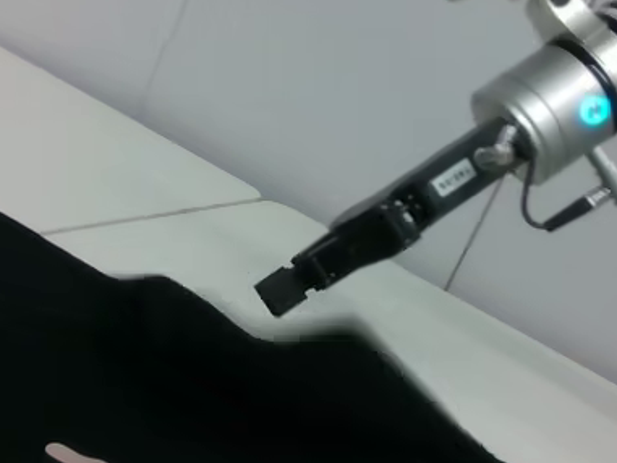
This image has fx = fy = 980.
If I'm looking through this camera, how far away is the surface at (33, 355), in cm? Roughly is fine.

50 centimetres

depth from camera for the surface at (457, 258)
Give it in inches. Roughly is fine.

37 inches

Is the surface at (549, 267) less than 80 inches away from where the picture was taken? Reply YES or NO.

YES

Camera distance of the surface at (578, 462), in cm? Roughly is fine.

69 centimetres

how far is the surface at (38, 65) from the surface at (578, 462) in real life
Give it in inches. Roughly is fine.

28 inches

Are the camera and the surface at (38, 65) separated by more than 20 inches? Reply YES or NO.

YES

